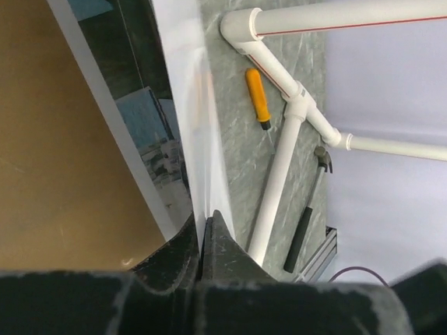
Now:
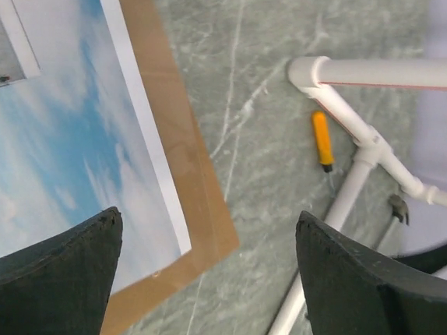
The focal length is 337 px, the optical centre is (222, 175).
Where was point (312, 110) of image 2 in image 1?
[245, 68]
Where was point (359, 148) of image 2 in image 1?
[288, 103]
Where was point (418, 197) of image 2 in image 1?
[338, 145]
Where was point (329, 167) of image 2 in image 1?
[266, 124]
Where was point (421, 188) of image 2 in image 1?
[340, 136]
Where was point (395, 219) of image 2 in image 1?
[322, 169]
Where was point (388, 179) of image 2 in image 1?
[312, 132]
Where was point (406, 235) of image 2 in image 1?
[331, 183]
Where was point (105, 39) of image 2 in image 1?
out of view
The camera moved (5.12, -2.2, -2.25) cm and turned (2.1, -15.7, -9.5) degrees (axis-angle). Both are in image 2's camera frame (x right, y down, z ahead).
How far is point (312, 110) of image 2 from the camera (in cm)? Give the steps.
Match in image 1: (245, 68)
Lens distortion: small
Corrected for the turn = (245, 68) rotated by (-2.1, 15.7, 9.5) degrees = (359, 88)
Disparity in x = 359 - 312 = 47 px
Pixels from centre = 359 - 222 = 137 px
Depth = (focal length * move right - pixels from centre * move ahead) / disparity = (337 * 5.12 - 137 * (-2.25)) / 47 = (1725.44 - (-308.25)) / 47 = 2033.69 / 47 = 43.3 cm
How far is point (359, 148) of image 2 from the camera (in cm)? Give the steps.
Match in image 1: (288, 103)
Lens distortion: small
Corrected for the turn = (288, 103) rotated by (-2.1, 15.7, 9.5) degrees = (402, 130)
Disparity in x = 402 - 359 = 43 px
Pixels from centre = 402 - 222 = 180 px
Depth = (focal length * move right - pixels from centre * move ahead) / disparity = (337 * 5.12 - 180 * (-2.25)) / 43 = (1725.44 - (-405)) / 43 = 2130.44 / 43 = 49.5 cm
